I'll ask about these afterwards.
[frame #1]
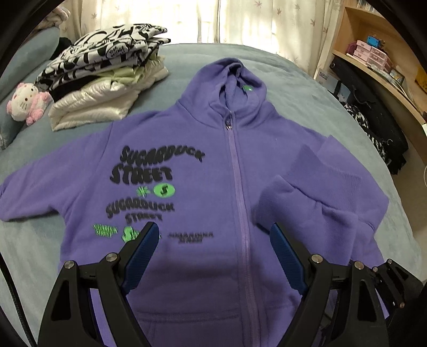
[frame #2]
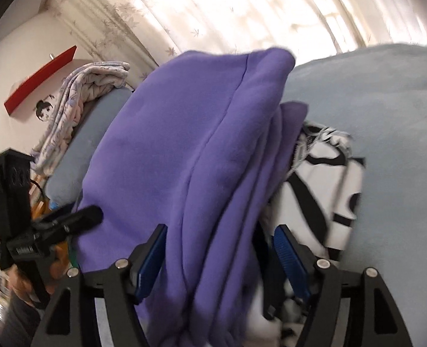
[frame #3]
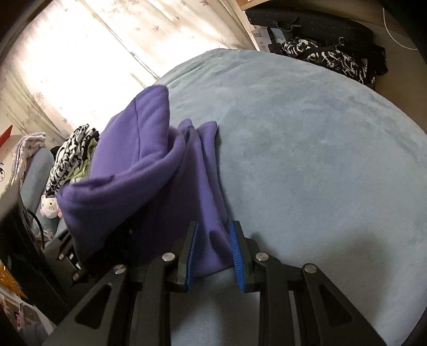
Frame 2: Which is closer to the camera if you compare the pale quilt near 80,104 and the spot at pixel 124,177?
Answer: The spot at pixel 124,177.
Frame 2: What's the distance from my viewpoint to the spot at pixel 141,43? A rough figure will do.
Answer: Around 34 inches.
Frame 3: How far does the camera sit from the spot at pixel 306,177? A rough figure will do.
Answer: Around 6 inches.
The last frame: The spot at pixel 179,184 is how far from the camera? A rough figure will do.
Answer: Around 7 inches.
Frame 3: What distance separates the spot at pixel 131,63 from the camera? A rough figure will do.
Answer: Around 36 inches.
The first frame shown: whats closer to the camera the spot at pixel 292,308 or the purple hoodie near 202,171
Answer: The spot at pixel 292,308.
